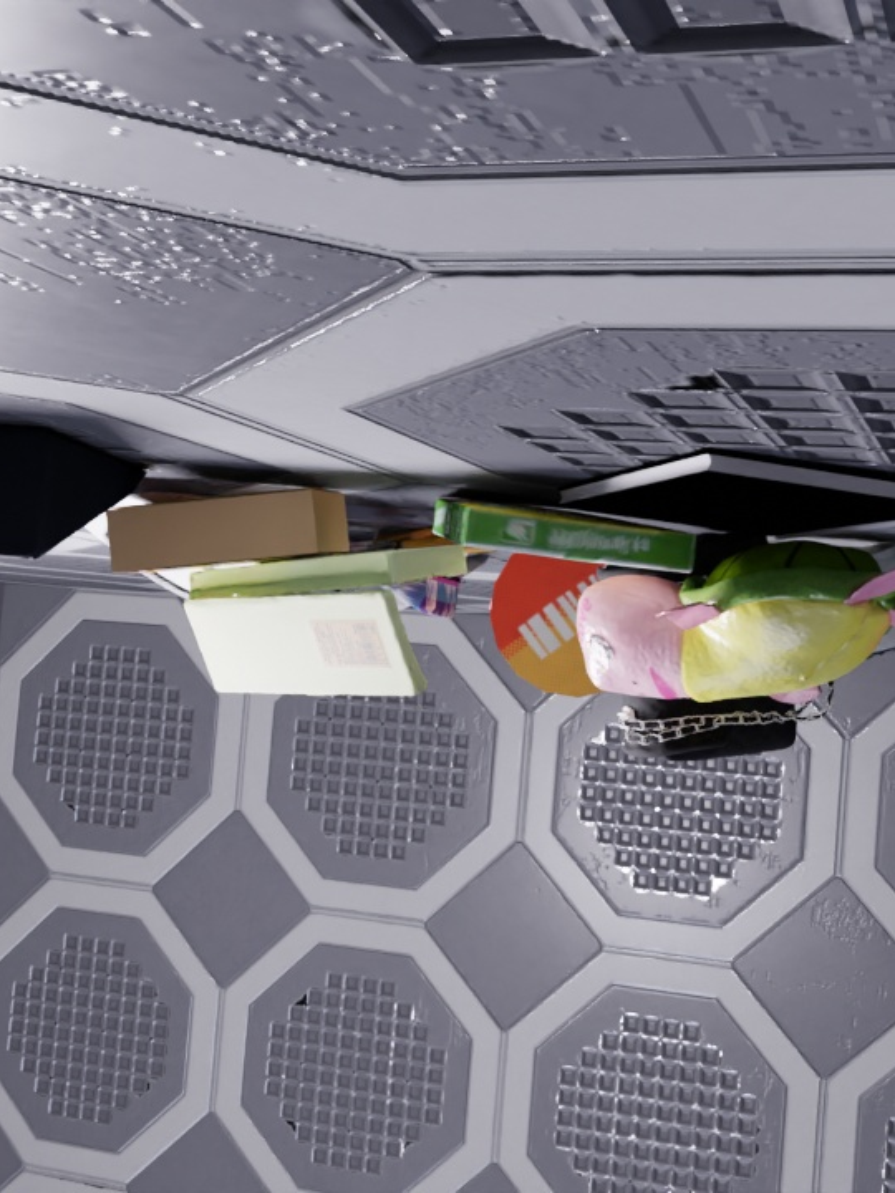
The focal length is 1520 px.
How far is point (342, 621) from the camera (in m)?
0.896
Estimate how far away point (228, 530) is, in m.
0.930
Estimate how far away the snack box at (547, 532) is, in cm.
91.9
